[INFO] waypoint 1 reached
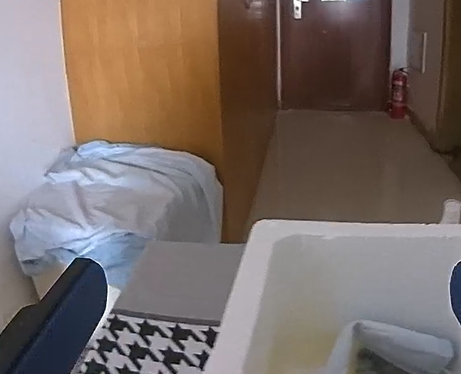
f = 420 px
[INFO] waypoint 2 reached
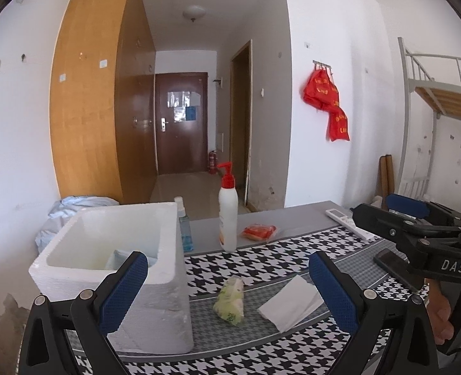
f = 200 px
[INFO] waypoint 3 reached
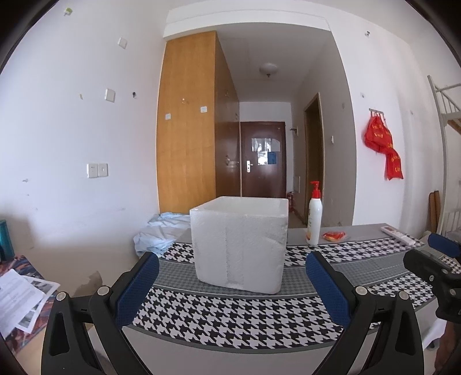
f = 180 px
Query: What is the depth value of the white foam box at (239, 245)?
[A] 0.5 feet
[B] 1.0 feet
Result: [B] 1.0 feet
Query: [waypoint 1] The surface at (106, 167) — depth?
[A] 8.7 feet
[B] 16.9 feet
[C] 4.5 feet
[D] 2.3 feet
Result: [C] 4.5 feet
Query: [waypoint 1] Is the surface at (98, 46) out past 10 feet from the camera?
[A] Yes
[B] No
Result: [B] No
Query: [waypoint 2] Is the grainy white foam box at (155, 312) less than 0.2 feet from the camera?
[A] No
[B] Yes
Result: [A] No
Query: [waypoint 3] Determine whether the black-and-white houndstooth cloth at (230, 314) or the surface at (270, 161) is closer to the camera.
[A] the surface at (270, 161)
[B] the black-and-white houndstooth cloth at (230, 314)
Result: [B] the black-and-white houndstooth cloth at (230, 314)
